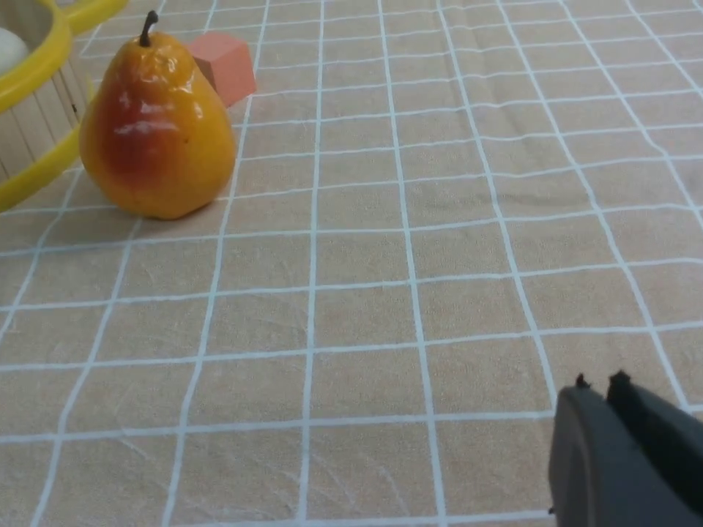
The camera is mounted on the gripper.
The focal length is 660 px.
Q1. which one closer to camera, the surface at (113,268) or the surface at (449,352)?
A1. The surface at (449,352).

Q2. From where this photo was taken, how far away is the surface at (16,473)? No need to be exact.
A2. 25 cm.

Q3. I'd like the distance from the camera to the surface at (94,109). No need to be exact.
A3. 33 cm.

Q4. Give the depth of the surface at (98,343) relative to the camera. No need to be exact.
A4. 30 cm.

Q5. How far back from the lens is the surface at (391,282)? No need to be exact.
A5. 31 cm.

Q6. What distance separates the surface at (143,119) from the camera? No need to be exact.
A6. 32 cm.

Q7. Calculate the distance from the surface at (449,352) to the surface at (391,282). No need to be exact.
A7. 5 cm.

